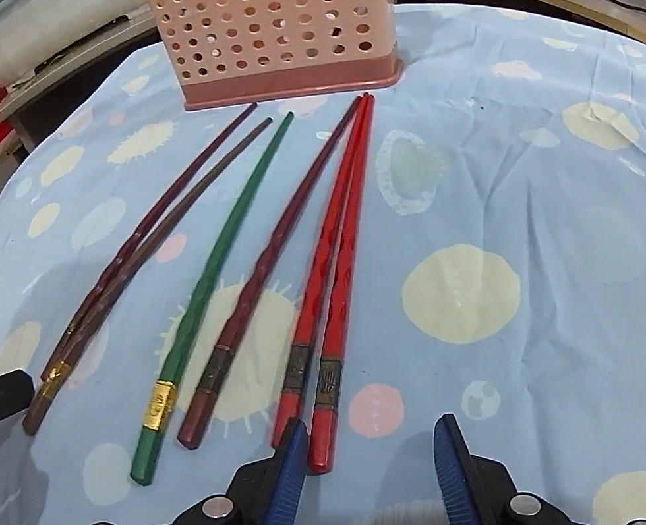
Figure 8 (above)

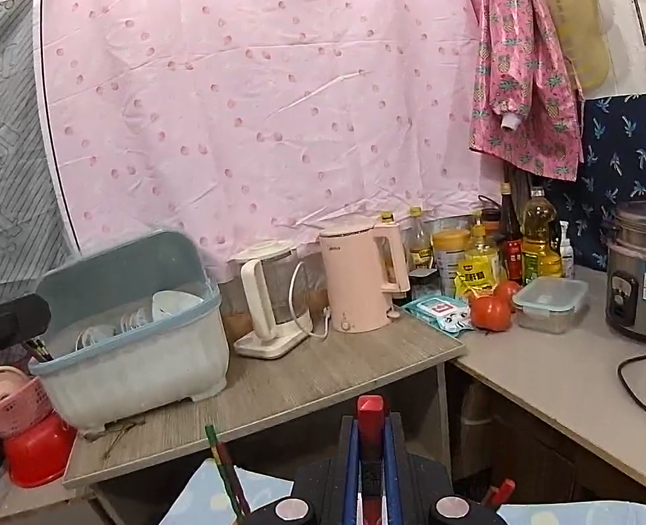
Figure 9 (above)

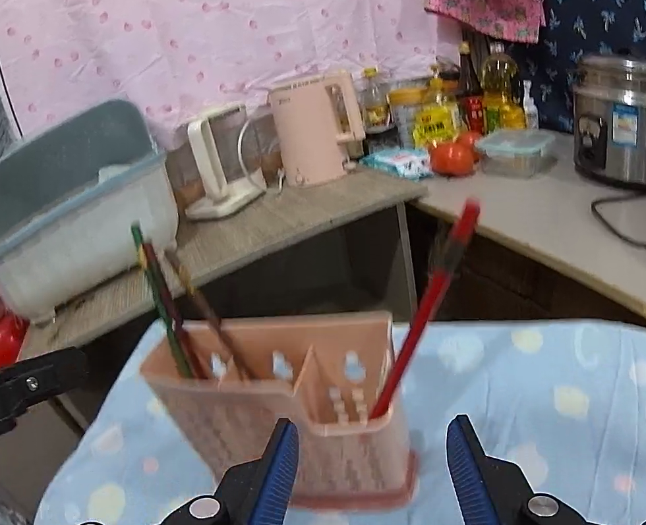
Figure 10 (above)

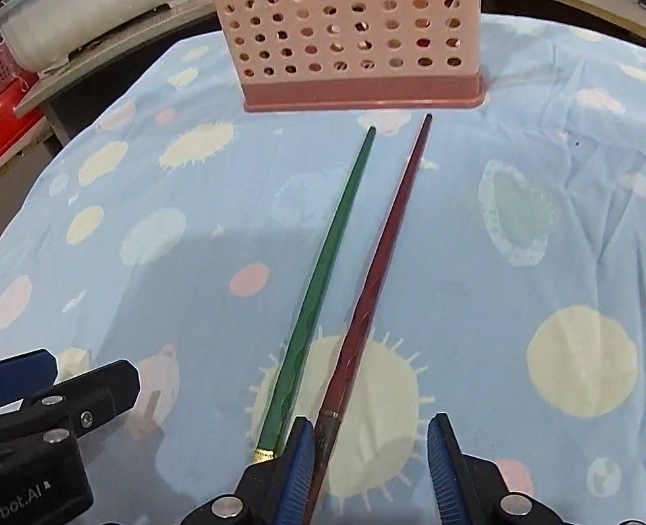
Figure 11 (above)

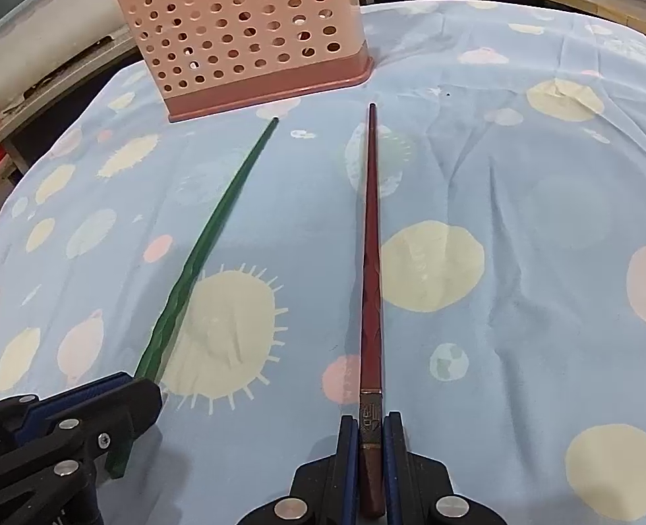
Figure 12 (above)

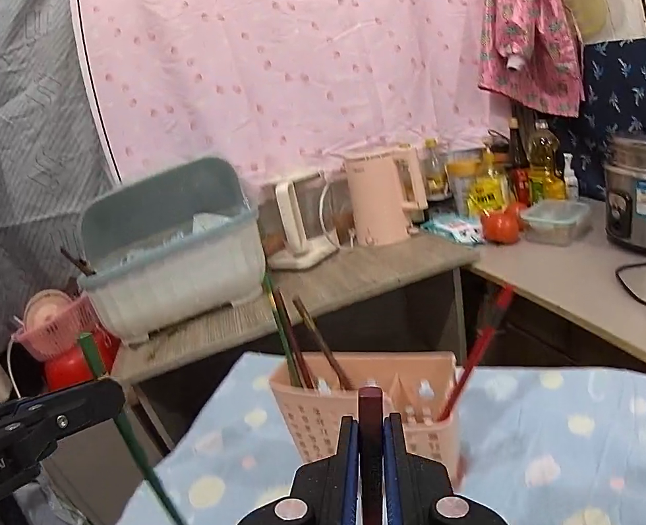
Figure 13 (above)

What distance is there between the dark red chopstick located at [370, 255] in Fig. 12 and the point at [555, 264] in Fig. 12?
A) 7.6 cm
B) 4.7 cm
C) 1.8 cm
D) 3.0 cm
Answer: A) 7.6 cm
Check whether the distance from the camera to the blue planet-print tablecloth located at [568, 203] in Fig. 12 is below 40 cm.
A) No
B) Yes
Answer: B) Yes
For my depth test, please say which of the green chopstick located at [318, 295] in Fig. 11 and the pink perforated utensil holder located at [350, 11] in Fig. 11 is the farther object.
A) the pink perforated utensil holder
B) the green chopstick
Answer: A) the pink perforated utensil holder
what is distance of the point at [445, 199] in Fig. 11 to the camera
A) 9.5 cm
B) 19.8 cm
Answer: B) 19.8 cm
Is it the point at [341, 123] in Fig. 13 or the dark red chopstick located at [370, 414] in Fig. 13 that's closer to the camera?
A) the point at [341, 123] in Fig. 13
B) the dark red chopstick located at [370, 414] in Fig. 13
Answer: B) the dark red chopstick located at [370, 414] in Fig. 13
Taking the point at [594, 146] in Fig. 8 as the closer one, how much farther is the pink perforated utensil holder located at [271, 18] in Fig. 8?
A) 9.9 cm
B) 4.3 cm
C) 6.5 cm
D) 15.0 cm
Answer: C) 6.5 cm
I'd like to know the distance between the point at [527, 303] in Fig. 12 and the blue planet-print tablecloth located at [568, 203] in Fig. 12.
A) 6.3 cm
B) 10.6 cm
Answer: A) 6.3 cm
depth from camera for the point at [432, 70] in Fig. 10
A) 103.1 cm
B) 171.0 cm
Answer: A) 103.1 cm
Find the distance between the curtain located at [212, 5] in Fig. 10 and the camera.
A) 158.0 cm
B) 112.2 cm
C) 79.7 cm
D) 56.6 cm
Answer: C) 79.7 cm
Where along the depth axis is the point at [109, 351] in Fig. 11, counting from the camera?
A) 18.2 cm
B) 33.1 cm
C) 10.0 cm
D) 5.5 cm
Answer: A) 18.2 cm
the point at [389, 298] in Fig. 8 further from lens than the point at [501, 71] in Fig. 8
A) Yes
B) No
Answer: B) No
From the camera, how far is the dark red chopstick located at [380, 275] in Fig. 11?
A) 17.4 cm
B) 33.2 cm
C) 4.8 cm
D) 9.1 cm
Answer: A) 17.4 cm
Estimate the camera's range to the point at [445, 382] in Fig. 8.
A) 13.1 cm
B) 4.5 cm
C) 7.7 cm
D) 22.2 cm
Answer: A) 13.1 cm
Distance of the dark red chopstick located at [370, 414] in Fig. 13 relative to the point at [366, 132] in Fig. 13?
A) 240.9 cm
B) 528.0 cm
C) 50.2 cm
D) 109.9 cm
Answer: D) 109.9 cm
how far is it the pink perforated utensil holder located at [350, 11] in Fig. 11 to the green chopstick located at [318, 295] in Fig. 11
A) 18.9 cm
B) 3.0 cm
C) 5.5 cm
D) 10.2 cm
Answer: A) 18.9 cm
